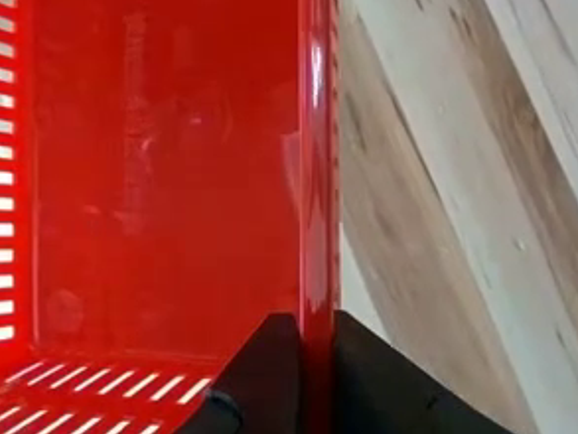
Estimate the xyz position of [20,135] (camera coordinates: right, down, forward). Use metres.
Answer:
(-0.083, -0.025, 0.193)

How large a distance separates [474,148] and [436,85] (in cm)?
2.9

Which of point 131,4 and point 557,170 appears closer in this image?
point 131,4

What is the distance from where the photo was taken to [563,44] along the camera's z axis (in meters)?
0.233

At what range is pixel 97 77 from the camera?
7.40 inches

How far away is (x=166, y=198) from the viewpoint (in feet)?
0.588

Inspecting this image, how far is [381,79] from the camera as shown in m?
0.267

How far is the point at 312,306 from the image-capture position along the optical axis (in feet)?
0.316

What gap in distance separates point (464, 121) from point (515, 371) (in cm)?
9.9

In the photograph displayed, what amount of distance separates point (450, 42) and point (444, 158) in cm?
4.5

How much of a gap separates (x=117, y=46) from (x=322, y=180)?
11.3 centimetres

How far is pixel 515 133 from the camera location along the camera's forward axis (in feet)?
0.799

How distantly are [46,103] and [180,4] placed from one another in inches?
2.07

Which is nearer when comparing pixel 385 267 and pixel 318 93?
pixel 318 93

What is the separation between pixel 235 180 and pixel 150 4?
58 mm

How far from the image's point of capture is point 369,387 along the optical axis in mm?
77

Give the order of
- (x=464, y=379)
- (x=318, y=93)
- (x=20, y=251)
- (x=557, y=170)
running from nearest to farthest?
(x=318, y=93), (x=20, y=251), (x=557, y=170), (x=464, y=379)

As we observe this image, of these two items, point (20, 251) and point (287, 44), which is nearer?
point (287, 44)

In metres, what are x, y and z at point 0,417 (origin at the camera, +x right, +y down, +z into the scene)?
(-0.072, 0.050, 0.154)

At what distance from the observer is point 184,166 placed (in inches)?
7.00

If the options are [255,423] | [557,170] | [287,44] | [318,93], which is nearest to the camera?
[255,423]

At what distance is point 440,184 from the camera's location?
0.850ft

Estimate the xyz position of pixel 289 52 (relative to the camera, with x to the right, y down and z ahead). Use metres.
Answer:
(0.000, -0.043, 0.169)
